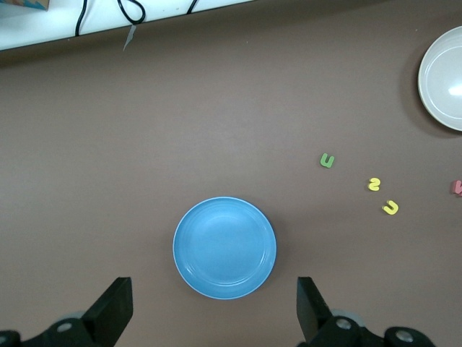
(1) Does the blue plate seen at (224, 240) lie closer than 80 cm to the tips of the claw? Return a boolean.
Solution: True
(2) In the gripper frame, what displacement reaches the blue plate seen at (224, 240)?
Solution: Left by 0.8 cm, down by 9.7 cm and forward by 38.1 cm
